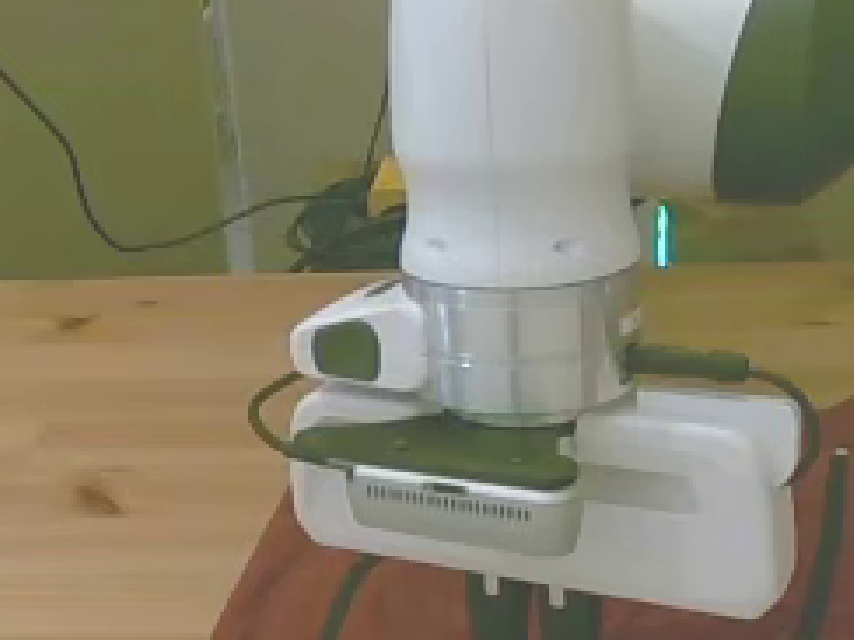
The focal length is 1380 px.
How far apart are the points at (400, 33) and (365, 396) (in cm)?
14.0
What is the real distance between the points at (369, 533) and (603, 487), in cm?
10.6
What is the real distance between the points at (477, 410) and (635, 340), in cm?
6.4
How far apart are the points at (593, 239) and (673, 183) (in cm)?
8.4
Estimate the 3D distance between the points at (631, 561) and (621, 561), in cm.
0.4
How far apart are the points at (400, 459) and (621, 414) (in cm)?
9.7
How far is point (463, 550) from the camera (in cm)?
54.1
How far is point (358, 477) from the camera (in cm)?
55.4
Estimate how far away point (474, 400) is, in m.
0.49
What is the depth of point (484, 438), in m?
0.50
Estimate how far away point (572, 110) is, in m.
0.45
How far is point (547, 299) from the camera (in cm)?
46.9
